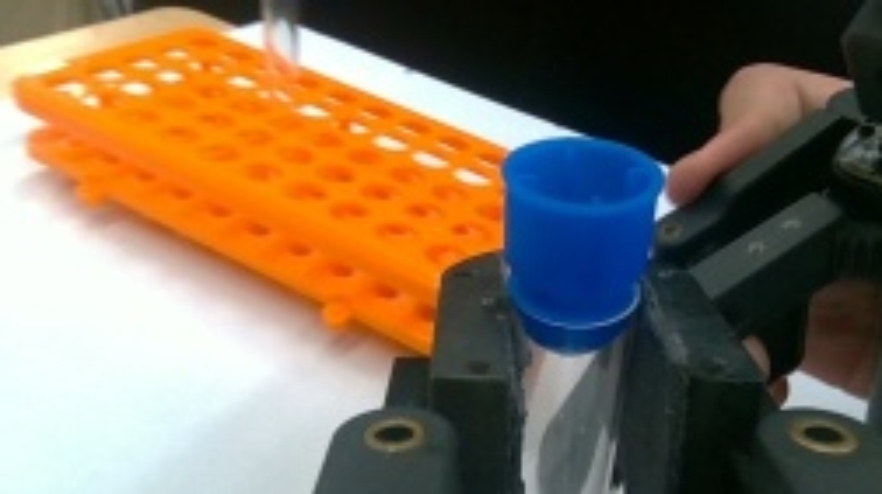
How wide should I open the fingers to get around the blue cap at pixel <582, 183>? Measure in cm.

1.7 cm.

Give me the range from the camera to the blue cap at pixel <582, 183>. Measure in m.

0.098 m.

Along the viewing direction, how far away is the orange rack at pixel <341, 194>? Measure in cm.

31.7 cm.

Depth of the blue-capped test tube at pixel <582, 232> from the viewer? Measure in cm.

8.7 cm.

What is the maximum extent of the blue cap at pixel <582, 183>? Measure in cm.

2.7 cm.

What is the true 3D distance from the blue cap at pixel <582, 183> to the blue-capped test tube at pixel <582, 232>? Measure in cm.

1.3 cm.

